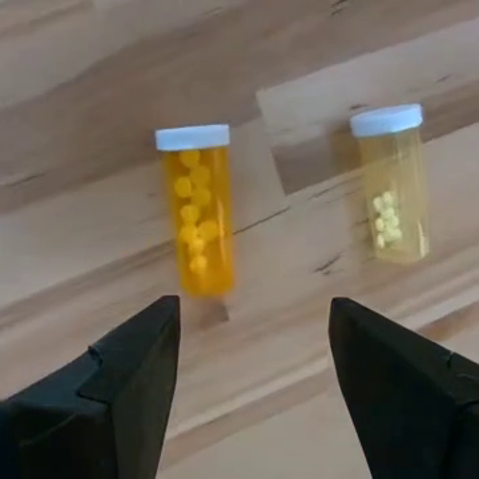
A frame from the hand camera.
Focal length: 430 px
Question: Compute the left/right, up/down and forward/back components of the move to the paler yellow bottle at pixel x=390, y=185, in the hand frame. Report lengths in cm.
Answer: right 6.2, up 1.5 and forward 8.8

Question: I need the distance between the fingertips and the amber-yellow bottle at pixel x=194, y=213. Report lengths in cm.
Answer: 6.3

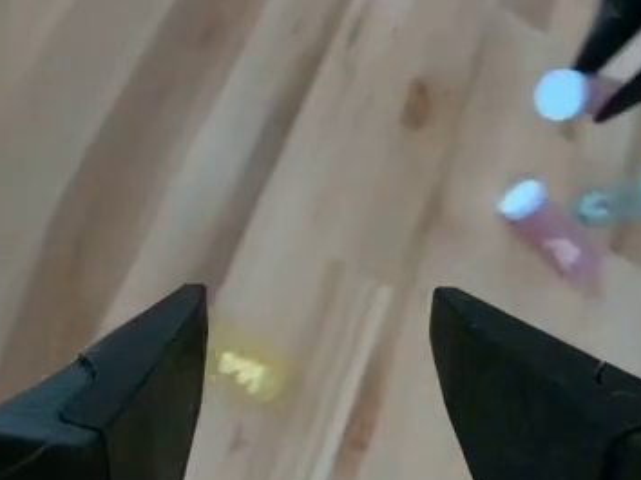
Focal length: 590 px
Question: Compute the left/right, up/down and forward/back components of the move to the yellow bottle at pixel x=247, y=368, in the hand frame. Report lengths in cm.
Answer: left 2.5, down 11.4 and forward 14.7

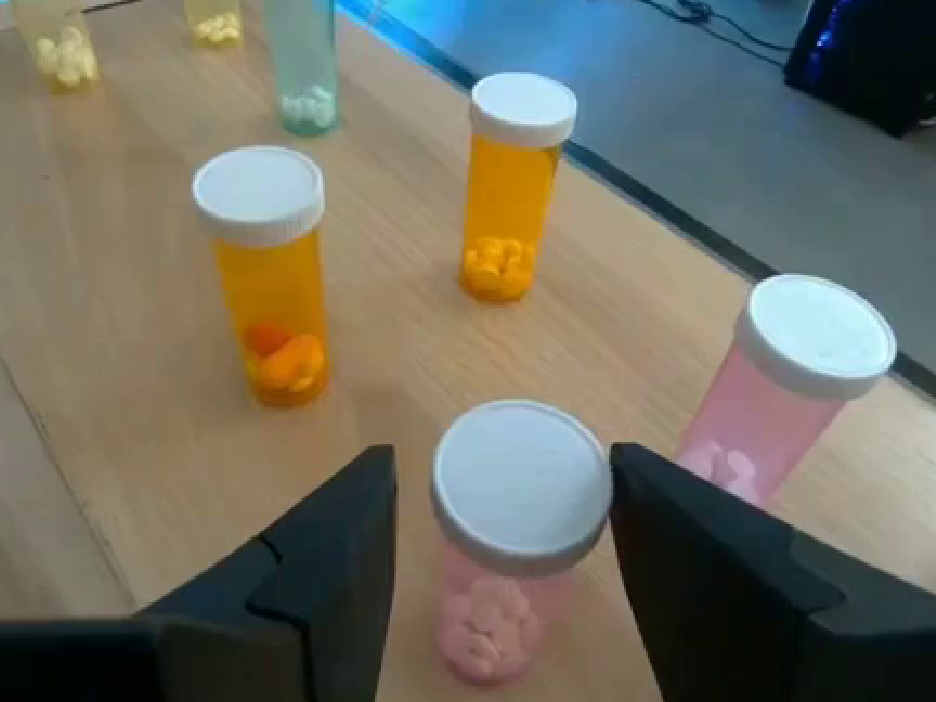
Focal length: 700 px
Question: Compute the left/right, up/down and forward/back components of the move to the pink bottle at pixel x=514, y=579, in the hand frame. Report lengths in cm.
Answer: left 0.1, down 0.9 and back 1.5

